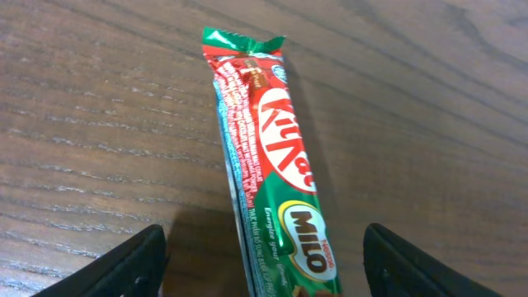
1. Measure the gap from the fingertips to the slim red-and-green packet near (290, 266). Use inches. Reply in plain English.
The distance separating the slim red-and-green packet near (290, 266) from the fingertips is 0.6 in.
